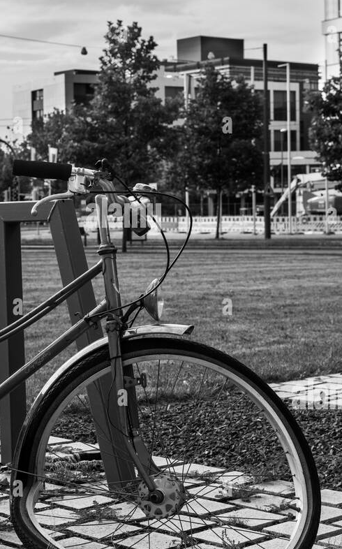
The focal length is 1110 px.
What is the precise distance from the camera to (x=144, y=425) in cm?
399

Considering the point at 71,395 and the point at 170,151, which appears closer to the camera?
the point at 71,395

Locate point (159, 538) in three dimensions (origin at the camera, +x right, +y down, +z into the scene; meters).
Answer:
(-0.04, 0.94, 3.97)

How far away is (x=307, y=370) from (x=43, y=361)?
4449 mm

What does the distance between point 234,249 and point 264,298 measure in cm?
2076

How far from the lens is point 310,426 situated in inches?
231

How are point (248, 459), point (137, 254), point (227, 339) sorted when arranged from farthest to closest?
point (137, 254), point (227, 339), point (248, 459)

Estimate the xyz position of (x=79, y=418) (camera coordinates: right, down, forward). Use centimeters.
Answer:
(-51, 80, 616)

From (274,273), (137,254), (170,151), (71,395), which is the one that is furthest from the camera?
(170,151)

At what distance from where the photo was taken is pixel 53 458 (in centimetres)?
508

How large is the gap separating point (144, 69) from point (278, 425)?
33.0 metres

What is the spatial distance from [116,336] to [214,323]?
7.88m

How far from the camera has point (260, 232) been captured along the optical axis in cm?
6180

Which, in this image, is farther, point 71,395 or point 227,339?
point 227,339

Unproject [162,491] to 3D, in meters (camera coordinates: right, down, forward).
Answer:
(-0.03, 0.70, 3.62)

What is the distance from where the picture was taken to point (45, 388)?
356cm

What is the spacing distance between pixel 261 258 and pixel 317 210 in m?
41.7

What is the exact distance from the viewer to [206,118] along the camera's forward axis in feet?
150

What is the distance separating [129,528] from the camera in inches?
157

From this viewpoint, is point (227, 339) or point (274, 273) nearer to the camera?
point (227, 339)

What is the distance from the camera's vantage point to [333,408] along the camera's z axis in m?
6.46

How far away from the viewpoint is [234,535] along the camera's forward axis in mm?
3998

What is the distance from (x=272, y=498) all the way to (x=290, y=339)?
5.57 metres
